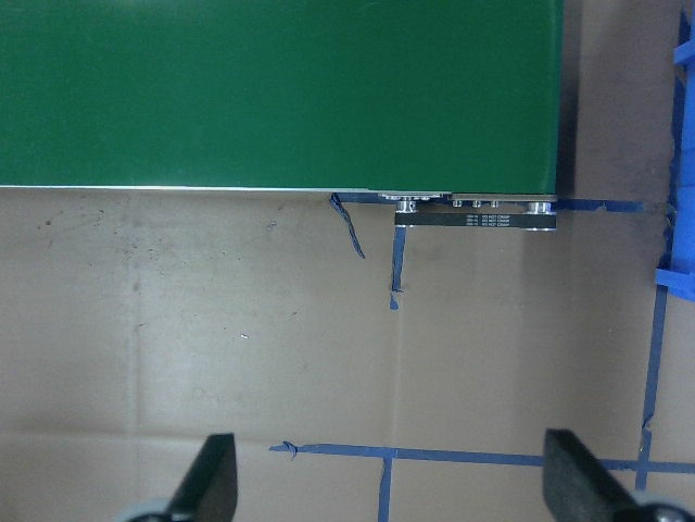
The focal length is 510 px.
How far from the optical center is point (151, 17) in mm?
385

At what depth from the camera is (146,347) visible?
48.2 centimetres

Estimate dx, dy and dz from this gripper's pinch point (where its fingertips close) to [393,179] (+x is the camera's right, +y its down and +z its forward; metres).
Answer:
(0.022, -0.120, 0.226)

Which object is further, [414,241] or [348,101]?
[414,241]

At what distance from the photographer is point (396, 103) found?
382mm

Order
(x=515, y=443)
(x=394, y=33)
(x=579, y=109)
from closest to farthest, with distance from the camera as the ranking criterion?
(x=394, y=33) → (x=579, y=109) → (x=515, y=443)

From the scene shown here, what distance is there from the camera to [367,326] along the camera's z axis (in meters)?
0.470

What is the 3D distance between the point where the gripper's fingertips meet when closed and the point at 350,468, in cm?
35.3

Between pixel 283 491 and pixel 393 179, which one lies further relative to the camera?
pixel 283 491

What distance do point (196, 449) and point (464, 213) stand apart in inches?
13.31

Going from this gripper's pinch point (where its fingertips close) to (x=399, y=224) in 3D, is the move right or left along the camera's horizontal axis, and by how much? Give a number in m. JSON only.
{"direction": "right", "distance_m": 0.029}

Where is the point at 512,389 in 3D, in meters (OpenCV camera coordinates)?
(0.150, 0.119, 0.468)

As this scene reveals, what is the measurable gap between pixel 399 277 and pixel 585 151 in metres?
0.198

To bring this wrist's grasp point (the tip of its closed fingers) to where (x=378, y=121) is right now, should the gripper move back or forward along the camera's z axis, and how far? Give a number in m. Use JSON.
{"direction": "forward", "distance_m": 0.223}

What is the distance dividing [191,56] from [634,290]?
0.425 meters

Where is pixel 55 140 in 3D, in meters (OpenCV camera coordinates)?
(-0.231, -0.095, 0.397)

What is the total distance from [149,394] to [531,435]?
14.37 inches

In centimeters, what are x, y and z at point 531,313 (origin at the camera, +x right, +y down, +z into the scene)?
(16.6, 4.8, 46.1)

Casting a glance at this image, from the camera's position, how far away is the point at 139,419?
0.490 m

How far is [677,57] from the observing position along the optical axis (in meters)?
0.421

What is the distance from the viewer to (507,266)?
45.8cm

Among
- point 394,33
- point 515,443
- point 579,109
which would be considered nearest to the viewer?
point 394,33

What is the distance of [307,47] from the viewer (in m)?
0.381

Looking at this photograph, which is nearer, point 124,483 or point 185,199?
point 185,199

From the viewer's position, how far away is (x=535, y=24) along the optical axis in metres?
0.371

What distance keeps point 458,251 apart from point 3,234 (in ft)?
1.405

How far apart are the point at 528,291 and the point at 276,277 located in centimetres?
23.1
